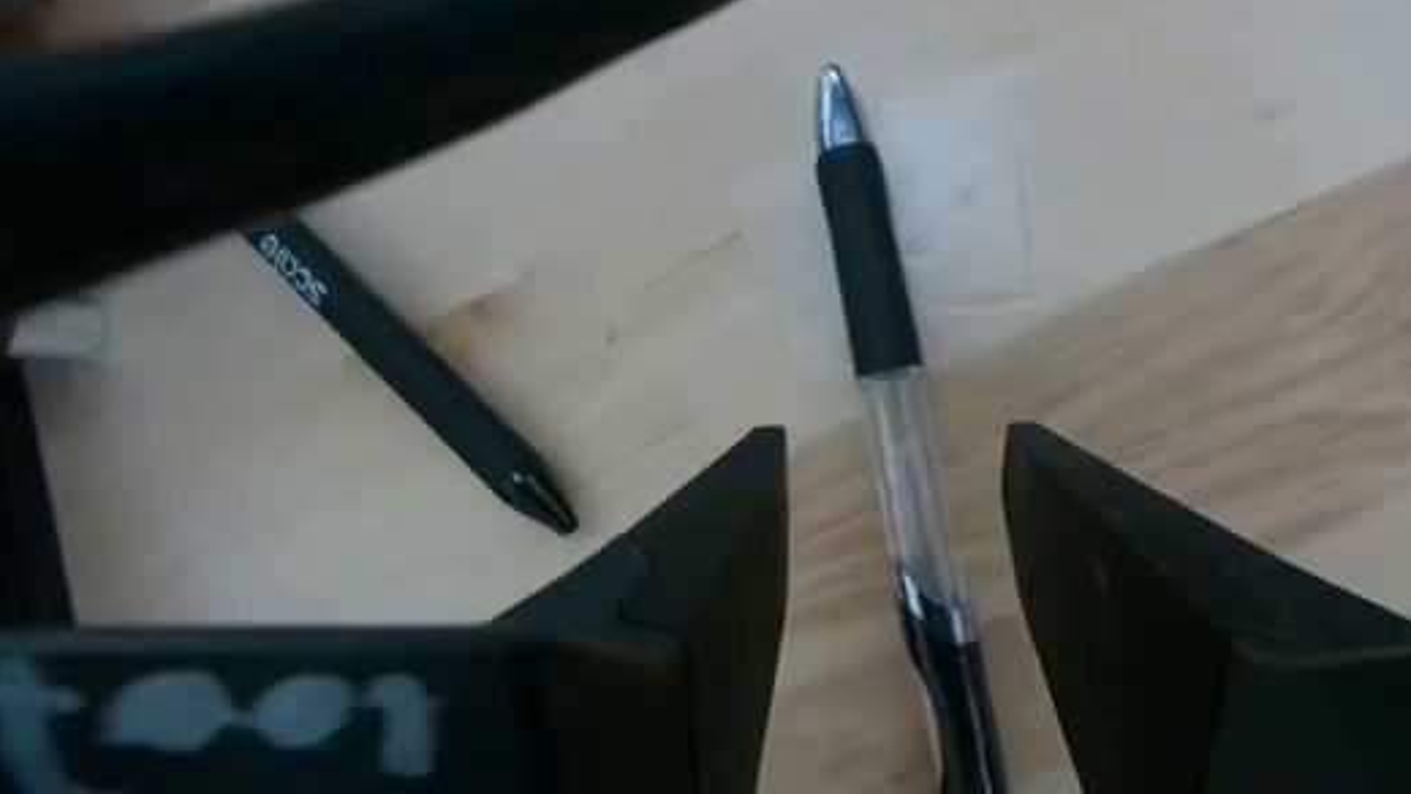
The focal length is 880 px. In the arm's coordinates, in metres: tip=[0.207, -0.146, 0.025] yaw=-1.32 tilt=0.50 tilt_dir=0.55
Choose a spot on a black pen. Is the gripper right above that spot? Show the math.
Black pen: at (936, 605)
Where the gripper would land: (923, 456)
Offset right in the picture ≈ 0.002 m
Offset up in the picture ≈ -0.024 m
Picture right, in the arm's axes = (cos(yaw), sin(yaw)) = (cos(-1.32), sin(-1.32)) = (0.248, -0.969)
Picture up, in the arm's axes = (-sin(yaw), cos(yaw)) = (0.969, 0.248)
Move = offset right * picture right + offset up * picture up = 0.002 * (0.248, -0.969) + (-0.024) * (0.969, 0.248) = (-0.023, -0.008) m
Goal = tip + move = (0.207, -0.146) + (-0.023, -0.008) = (0.184, -0.154) m
Length of the move = sqrt((-0.023)^2 + (-0.008)^2) = 0.024 m
Lined up (within 0.02 m)? 0.024 >= 0.02, so no
